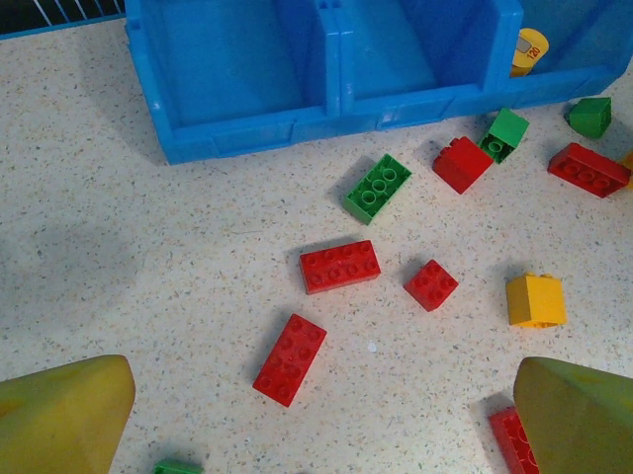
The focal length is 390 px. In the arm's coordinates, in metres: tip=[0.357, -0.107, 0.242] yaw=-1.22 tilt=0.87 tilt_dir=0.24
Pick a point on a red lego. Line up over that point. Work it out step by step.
Red lego: at (290, 358)
Spot straight below the gripper: (286, 389)
Offset right in the picture ≈ 0.002 m
Offset up in the picture ≈ 0.022 m
Picture right, in the arm's axes = (cos(yaw), sin(yaw)) = (cos(-1.22), sin(-1.22)) = (0.344, -0.939)
Picture up, in the arm's axes = (-sin(yaw), cos(yaw)) = (0.939, 0.344)
Move = offset right · picture right + offset up · picture up = 0.002 · (0.344, -0.939) + 0.022 · (0.939, 0.344) = (0.021, 0.006) m
Goal = tip + move = (0.357, -0.107) + (0.021, 0.006) = (0.378, -0.101) m
Distance to move = √(0.021² + 0.006²) = 0.022 m
Lined up before the move (within 0.02 m)? 0.022 ≥ 0.02, so no
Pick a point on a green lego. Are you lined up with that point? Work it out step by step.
Green lego: at (377, 187)
Spot straight below the gripper: (286, 389)
Offset right in the picture ≈ 0.078 m
Offset up in the picture ≈ 0.176 m
Picture right, in the arm's axes = (cos(yaw), sin(yaw)) = (cos(-1.22), sin(-1.22)) = (0.344, -0.939)
Picture up, in the arm's axes = (-sin(yaw), cos(yaw)) = (0.939, 0.344)
Move = offset right · picture right + offset up · picture up = 0.078 · (0.344, -0.939) + 0.176 · (0.939, 0.344) = (0.192, -0.013) m
Goal = tip + move = (0.357, -0.107) + (0.192, -0.013) = (0.549, -0.120) m
Distance to move = √(0.192² + (-0.013)²) = 0.192 m
Lined up (within 0.02 m)? 0.192 ≥ 0.02, so no
